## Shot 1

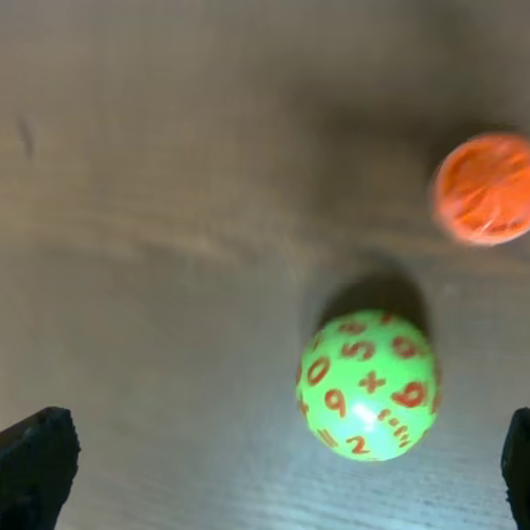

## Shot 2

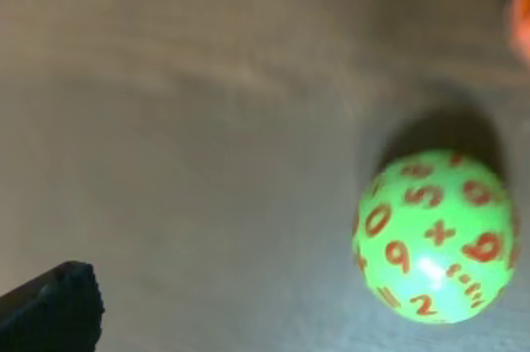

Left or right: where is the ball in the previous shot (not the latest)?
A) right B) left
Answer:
A
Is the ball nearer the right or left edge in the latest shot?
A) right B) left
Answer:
A
